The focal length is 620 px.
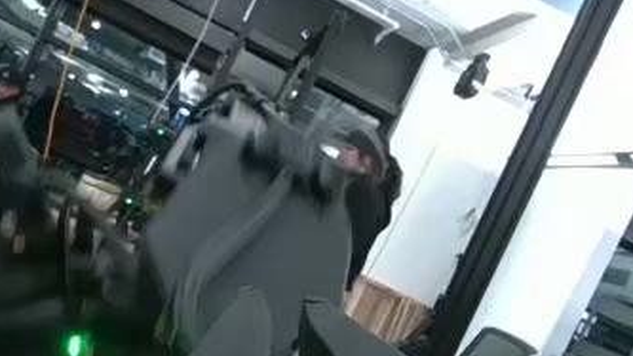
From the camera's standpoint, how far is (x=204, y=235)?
0.21 m

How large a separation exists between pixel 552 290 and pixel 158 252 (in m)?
4.04

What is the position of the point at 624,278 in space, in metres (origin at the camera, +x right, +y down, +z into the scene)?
(2.056, 0.689, 4.374)

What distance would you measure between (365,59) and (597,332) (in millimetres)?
2420

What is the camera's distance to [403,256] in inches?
177.11

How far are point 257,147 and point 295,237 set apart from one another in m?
0.04

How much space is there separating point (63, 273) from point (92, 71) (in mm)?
4229

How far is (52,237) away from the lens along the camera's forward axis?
0.709ft

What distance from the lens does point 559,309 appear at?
389.8 centimetres

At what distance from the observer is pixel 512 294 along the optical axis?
3873mm

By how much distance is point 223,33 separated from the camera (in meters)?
4.35

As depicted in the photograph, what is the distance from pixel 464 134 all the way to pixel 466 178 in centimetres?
31.1

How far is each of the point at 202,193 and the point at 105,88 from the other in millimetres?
4206

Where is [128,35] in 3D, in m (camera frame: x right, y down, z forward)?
(-1.315, -0.990, 4.227)

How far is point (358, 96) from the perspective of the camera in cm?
462.8

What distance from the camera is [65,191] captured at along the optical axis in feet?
0.72

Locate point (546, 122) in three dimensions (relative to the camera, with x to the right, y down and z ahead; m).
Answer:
(0.284, -0.067, 0.816)

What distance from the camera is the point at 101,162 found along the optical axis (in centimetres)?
405.8
